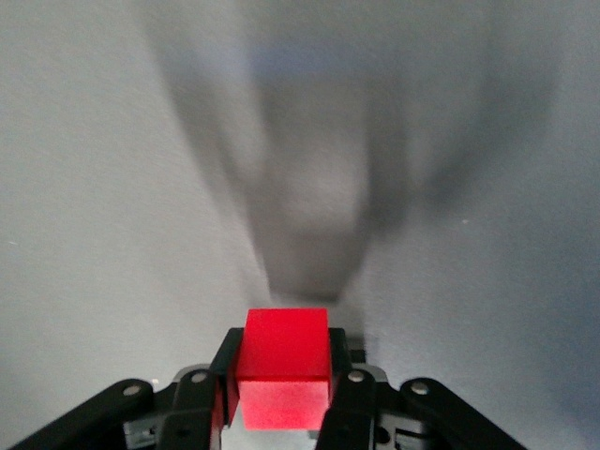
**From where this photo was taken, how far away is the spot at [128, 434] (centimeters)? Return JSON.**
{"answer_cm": 10.3}

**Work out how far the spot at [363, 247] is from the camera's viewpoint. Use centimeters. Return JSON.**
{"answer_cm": 16.5}

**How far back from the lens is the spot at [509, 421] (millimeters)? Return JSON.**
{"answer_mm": 230}

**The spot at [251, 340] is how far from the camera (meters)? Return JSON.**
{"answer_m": 0.141}

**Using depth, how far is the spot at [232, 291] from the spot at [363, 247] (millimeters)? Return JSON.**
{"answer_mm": 70}

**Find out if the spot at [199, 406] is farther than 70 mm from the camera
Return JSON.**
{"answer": true}

